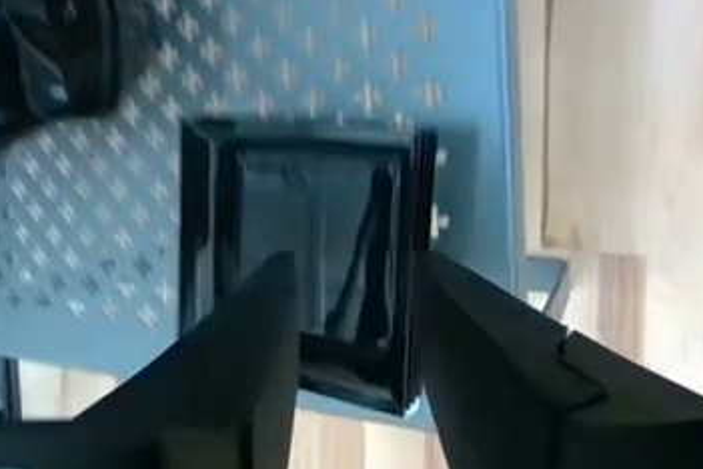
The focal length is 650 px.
Work out how far the gripper fingertips are from the square black mini plate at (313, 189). Use a full sentence.
The straight-line distance between the gripper tips and the square black mini plate is 6.0 cm.
